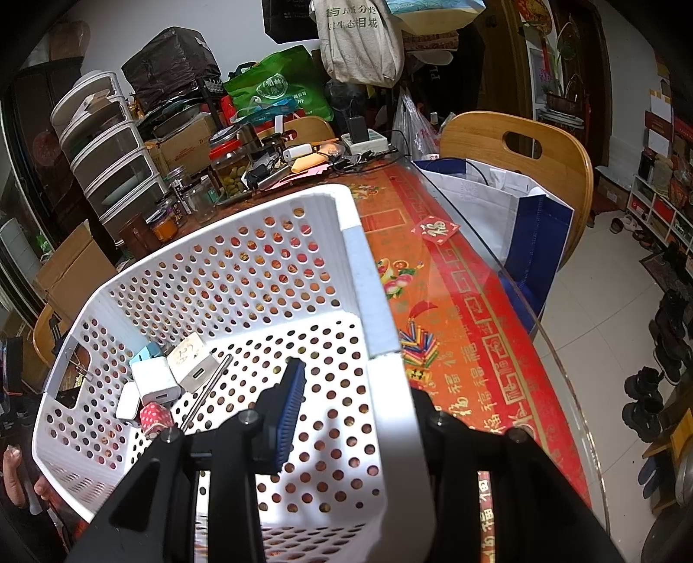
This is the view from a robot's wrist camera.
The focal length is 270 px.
Camera-to-spot at pixel (x=353, y=257) range?
Answer:
about 111 mm
The spot at pixel (x=307, y=332) is less than 99 mm from camera, true? (Y/N)
Answer:
N
Find the depth of the spot at pixel (x=257, y=212).
Answer:
about 182 mm
Which is closest to the camera between the spot at pixel (x=236, y=352) and the spot at pixel (x=432, y=105)?
Answer:
the spot at pixel (x=236, y=352)
Estimate how far from the lens the spot at pixel (x=194, y=372) is.
Answer:
about 215 mm
does the spot at pixel (x=467, y=420) sit further than 300 mm away from the lens
(Y/N)
Answer:
N
